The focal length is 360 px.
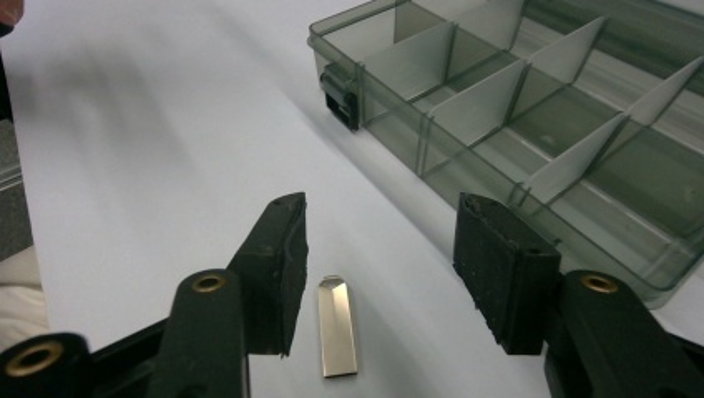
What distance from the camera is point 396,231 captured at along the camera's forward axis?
6.54 inches

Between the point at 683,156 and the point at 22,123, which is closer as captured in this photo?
the point at 683,156

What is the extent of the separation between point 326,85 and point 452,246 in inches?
4.17

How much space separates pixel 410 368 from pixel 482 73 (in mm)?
155

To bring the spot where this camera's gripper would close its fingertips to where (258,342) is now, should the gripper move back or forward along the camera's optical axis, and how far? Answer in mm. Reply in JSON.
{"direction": "back", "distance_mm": 48}

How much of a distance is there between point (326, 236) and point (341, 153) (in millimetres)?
53

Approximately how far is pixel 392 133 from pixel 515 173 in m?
0.065

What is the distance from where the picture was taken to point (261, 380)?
0.430ft

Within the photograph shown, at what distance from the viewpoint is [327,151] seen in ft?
0.651

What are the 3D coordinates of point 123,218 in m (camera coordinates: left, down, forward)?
(0.113, 0.010, 0.178)

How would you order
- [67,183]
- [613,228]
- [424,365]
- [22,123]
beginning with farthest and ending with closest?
[22,123] → [67,183] → [613,228] → [424,365]

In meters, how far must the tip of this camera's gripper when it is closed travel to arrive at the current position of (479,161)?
0.049

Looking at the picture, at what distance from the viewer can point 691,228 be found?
0.488 ft

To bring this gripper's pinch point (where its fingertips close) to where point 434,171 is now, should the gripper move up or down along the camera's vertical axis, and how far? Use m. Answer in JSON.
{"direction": "up", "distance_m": 0.019}

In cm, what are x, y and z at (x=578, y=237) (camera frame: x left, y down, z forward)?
(-7.1, 1.2, 11.2)

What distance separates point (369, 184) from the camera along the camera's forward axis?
18.3cm

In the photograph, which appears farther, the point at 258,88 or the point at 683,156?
the point at 258,88

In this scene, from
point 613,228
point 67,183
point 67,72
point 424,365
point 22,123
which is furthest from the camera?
point 67,72

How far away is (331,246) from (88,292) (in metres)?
0.107

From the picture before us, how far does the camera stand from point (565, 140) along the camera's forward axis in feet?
0.577

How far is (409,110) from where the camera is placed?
0.156 m

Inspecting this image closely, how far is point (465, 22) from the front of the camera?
0.669ft

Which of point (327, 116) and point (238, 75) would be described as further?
point (238, 75)

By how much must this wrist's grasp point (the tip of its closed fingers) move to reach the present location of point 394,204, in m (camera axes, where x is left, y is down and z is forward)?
(-0.012, -0.003, 0.063)

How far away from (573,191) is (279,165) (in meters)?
0.148

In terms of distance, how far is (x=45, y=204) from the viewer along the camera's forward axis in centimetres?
18.6

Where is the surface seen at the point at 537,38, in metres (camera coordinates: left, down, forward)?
(-0.121, -0.104, 0.233)
